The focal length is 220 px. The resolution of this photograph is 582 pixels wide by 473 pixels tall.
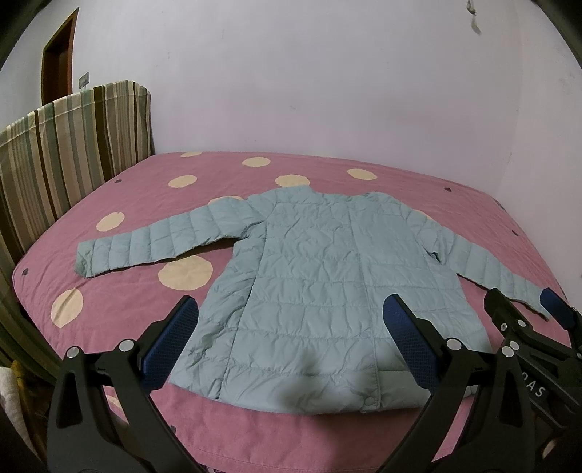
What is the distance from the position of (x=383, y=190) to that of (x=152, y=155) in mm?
1121

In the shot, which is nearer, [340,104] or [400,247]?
[400,247]

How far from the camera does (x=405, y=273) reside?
0.368m

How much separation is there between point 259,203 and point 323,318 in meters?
0.326

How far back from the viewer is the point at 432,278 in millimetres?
357

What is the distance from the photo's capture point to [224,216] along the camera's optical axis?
472 mm

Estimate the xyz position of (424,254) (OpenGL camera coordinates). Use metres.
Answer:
(0.280, -0.037, -0.413)

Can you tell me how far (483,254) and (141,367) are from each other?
66.1 centimetres

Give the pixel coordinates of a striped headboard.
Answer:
(69, 153)

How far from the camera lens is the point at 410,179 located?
0.765 metres

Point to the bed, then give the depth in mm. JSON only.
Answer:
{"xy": [145, 203], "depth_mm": 556}

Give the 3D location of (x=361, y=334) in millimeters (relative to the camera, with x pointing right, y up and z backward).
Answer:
(92, -128, -265)

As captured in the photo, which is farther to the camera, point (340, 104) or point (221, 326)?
point (340, 104)

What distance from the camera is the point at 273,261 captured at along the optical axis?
37.2 centimetres

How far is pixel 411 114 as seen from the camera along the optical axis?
70.2 centimetres

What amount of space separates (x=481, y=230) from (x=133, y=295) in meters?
0.902

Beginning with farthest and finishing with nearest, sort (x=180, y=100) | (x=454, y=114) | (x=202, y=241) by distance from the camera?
(x=180, y=100) → (x=454, y=114) → (x=202, y=241)

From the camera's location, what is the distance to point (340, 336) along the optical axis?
263mm

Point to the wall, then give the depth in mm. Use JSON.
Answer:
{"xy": [291, 91], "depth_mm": 745}

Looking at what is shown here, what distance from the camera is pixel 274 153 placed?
889mm
